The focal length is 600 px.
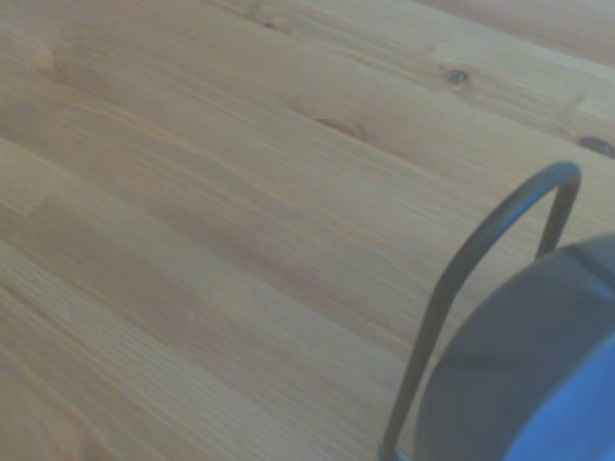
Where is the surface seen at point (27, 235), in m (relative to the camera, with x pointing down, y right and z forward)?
(0.002, -0.138, 0.299)

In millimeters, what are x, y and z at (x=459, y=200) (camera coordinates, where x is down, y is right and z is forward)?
(-14, 72, 284)

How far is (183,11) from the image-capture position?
0.37m

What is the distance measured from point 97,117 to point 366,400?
0.21m

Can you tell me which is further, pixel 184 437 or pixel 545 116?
pixel 545 116

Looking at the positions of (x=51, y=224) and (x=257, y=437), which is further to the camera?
(x=51, y=224)

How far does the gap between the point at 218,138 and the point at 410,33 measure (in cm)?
12.5

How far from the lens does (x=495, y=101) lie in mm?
312

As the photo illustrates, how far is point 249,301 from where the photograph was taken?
0.27 metres

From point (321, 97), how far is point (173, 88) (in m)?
0.09

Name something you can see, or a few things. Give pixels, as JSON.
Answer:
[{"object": "bowl", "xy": [542, 370]}, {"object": "rack", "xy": [464, 272]}]

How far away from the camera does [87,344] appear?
266 mm

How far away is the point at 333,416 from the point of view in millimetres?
242

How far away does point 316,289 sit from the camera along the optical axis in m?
0.27

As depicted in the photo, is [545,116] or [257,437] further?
[545,116]

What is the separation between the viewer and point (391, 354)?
0.25 meters

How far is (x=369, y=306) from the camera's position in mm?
262

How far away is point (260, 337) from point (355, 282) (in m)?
0.05
